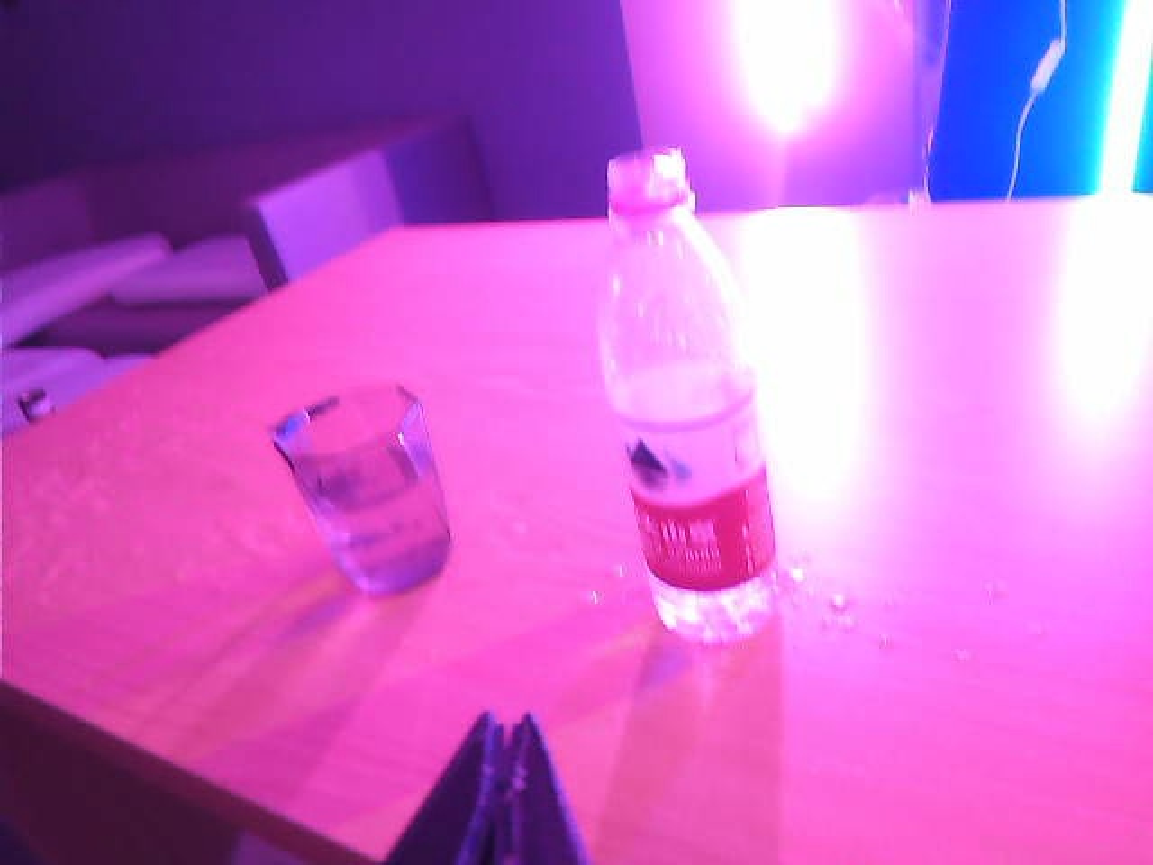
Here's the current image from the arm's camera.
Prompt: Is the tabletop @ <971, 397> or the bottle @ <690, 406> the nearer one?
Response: The bottle

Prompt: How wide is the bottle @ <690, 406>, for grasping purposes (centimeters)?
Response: Roughly 6.0 cm

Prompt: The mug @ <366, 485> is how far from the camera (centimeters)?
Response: Roughly 43.8 cm

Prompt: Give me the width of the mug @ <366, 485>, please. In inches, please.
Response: Roughly 2.8 in

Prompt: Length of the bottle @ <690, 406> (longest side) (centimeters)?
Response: Roughly 23.0 cm

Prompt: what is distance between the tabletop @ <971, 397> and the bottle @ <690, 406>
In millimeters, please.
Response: Roughly 293 mm

